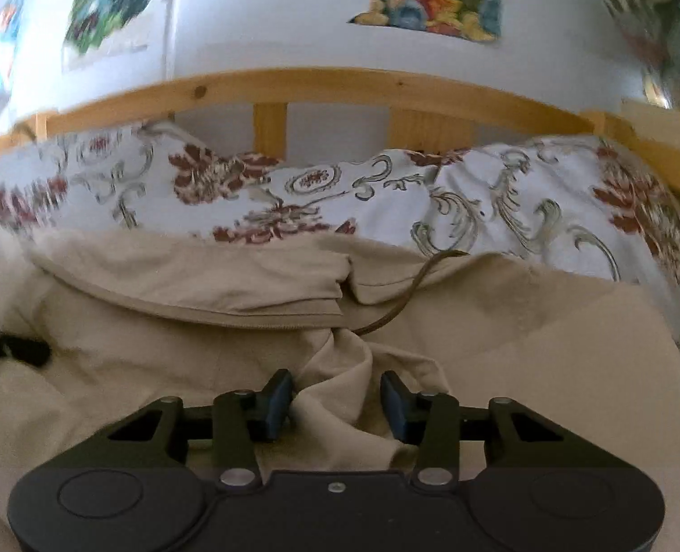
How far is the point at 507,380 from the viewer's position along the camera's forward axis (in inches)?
5.57

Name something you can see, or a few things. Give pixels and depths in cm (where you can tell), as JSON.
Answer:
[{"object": "wooden bed rail", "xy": [333, 86], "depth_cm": 41.1}, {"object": "thin brown cord", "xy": [404, 300]}]

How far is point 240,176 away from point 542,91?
0.50 meters

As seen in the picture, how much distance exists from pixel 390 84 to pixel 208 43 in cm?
31.6

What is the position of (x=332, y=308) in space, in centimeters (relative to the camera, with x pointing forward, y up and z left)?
(14.5, -1.4, 0.3)

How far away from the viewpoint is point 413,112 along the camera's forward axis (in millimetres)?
419

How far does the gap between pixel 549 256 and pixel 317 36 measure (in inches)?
18.02

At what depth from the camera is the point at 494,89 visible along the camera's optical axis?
391 millimetres

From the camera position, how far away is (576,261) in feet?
0.67

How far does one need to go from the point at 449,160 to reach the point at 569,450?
0.36 metres

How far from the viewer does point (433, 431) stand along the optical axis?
7.0cm

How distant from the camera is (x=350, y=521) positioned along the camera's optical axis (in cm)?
4.3

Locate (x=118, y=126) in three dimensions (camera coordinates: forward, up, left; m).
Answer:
(0.411, 0.246, 0.350)

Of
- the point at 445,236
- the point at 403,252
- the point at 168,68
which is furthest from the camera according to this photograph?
the point at 168,68

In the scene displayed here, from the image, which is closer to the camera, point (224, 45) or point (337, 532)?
point (337, 532)

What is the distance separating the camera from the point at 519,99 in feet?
1.28

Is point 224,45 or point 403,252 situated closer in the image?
point 403,252

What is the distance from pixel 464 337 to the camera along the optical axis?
170 millimetres
